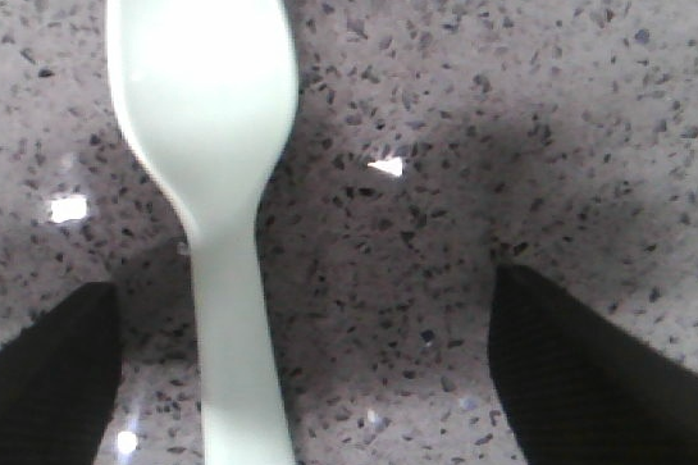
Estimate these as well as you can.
What distance is the spoon at (x=197, y=35) from the camera at (inches)? Return JSON.
Answer: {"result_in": 4.3}
how far up or down should you move the gripper, in its own frame, to line up on the spoon at (x=197, y=35) (inches)? Return JSON. Positive means down.
Answer: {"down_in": -2.0}
left or right of the gripper, the spoon at (x=197, y=35)? Return JSON.
Answer: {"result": "left"}
